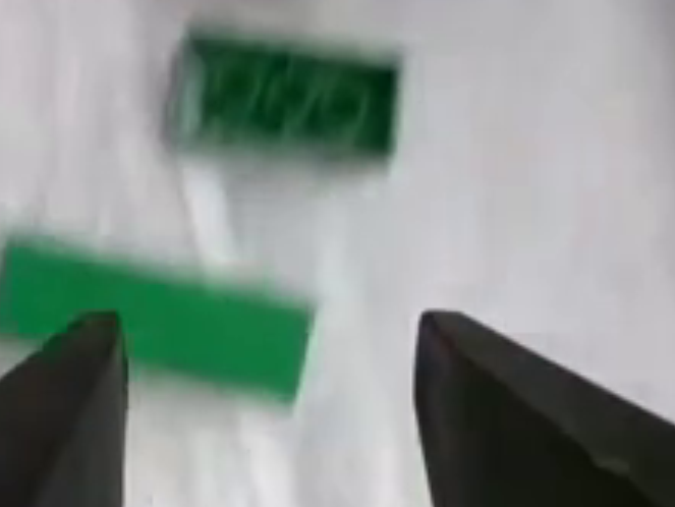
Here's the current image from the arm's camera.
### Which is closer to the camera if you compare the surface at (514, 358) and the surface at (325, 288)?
the surface at (514, 358)

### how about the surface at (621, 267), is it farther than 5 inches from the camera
yes

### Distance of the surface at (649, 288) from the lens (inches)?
13.4 inches

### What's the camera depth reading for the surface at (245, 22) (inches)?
12.1 inches

